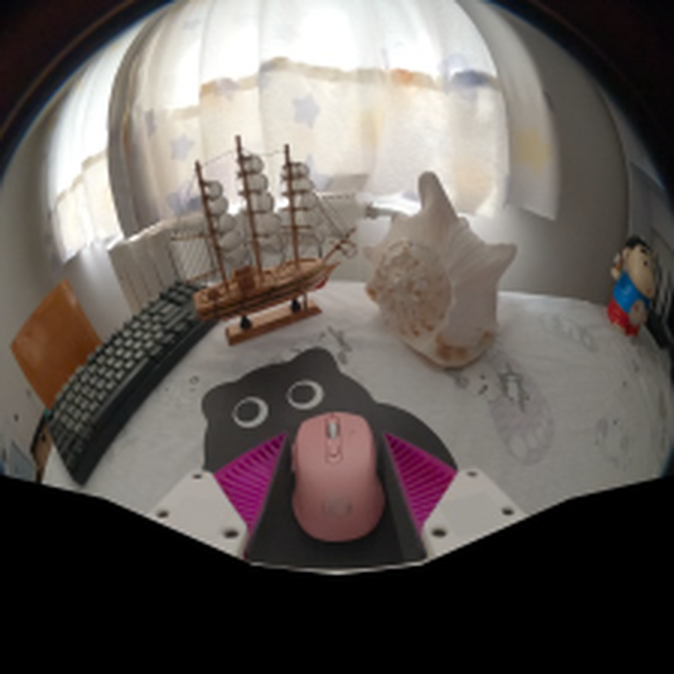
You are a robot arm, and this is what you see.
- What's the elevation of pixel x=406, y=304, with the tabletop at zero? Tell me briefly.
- It's 4.9 cm up.
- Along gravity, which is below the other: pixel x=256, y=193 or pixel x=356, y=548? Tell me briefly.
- Pixel x=356, y=548 is lower.
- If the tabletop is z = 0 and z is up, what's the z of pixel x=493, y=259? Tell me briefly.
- It's 12.3 cm up.
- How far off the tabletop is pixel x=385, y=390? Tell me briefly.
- Its height is 0.0 cm.
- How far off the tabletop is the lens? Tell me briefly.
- The camera is at 21.3 cm.
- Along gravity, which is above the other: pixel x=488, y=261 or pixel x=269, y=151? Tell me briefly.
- It's pixel x=269, y=151.
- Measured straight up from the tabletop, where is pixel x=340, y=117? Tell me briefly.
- Its height is 31.3 cm.
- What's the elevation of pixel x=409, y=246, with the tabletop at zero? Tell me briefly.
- It's 11.0 cm up.
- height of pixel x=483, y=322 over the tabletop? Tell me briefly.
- It's 4.6 cm up.
